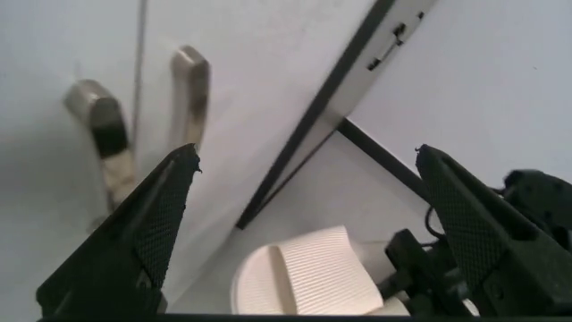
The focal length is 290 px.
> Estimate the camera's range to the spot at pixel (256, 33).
21.1 centimeters
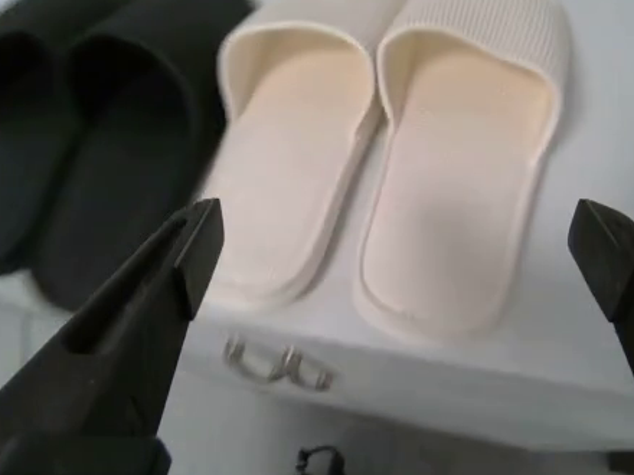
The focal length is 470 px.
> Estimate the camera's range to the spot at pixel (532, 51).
26.8 centimeters
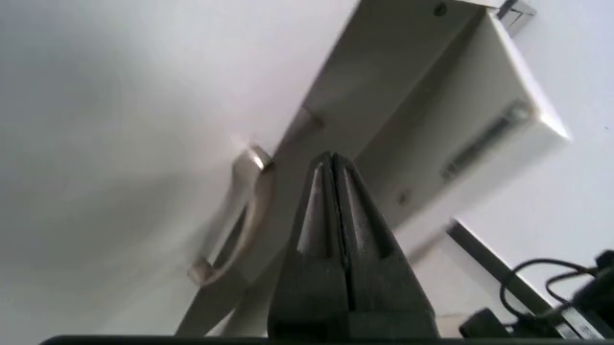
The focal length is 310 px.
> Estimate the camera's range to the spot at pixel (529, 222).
114.9 centimeters
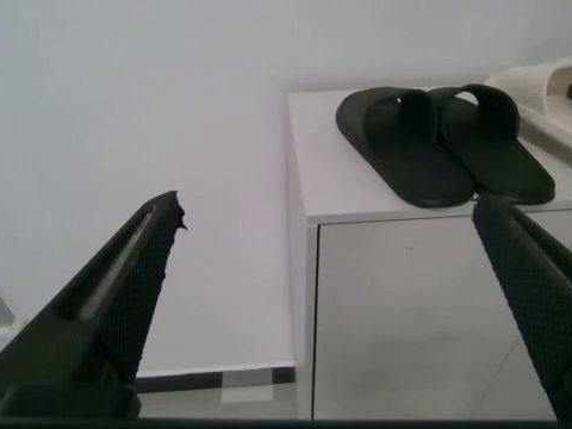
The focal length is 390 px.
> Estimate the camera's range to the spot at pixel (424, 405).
59.4 centimeters
